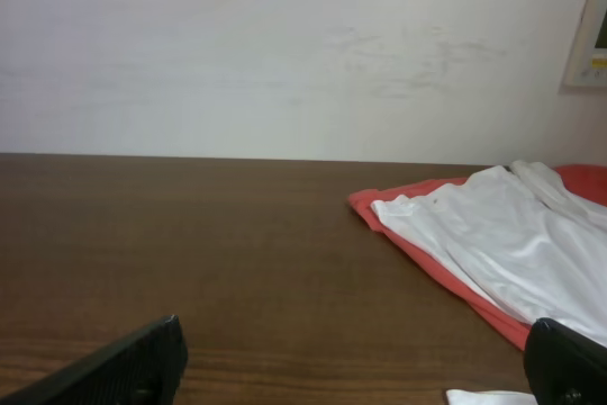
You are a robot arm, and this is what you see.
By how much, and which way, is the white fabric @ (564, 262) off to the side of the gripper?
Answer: Right by 21.5 cm.
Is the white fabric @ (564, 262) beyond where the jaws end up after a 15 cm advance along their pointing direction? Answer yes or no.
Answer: Yes.
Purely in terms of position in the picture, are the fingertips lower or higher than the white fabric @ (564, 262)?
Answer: Lower.
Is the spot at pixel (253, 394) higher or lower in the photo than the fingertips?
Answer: Lower.
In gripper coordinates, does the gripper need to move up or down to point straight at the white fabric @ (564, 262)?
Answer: Down.
